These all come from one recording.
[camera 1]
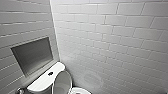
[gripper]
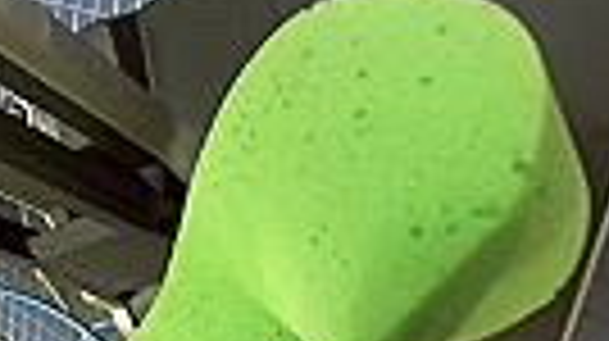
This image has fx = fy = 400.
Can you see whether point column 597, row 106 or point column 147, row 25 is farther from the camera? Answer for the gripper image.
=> point column 147, row 25
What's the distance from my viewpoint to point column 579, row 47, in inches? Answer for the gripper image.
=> 10.9 in
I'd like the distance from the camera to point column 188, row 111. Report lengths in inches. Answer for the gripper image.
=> 17.1 in
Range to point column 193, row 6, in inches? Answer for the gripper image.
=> 17.7 in
